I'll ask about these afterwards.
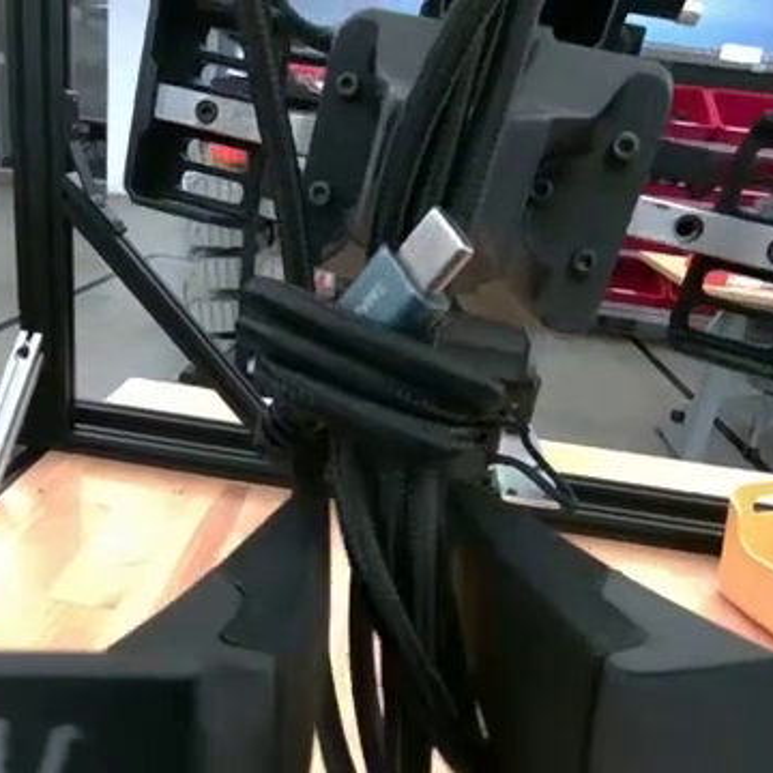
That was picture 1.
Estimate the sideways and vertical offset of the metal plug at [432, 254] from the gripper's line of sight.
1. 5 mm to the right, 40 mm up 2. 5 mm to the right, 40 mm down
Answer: 1
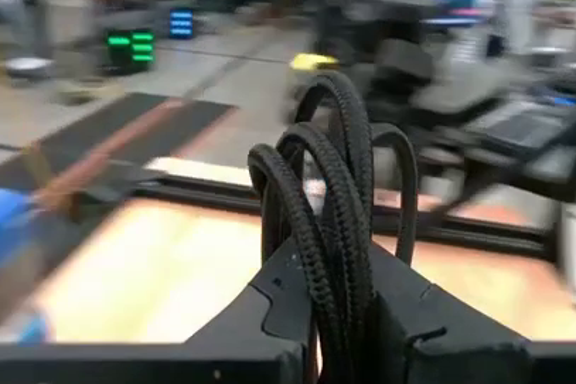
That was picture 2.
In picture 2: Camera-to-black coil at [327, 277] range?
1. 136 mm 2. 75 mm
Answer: 2
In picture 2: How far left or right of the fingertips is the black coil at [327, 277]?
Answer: 3 mm to the left
